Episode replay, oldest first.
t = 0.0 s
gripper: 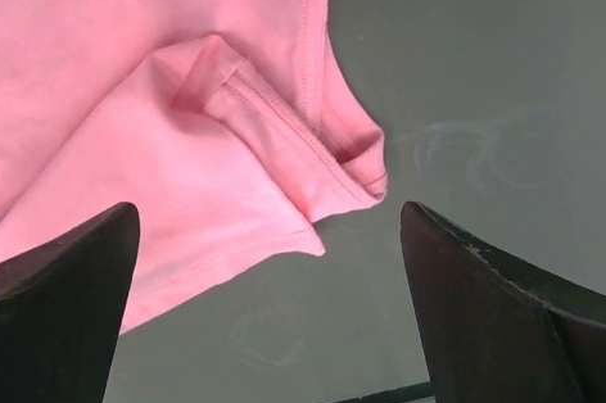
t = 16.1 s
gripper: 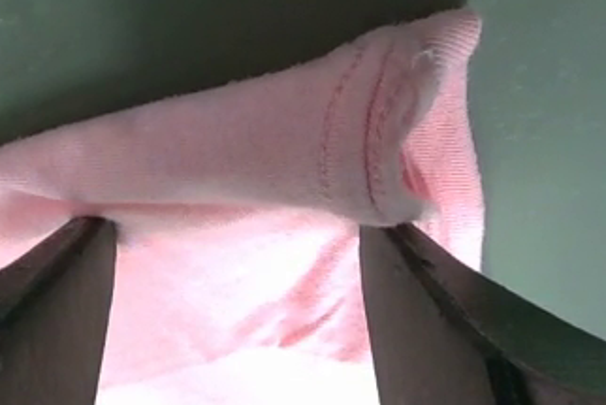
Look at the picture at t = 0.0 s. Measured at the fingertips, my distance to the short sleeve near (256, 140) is 0.083 meters.
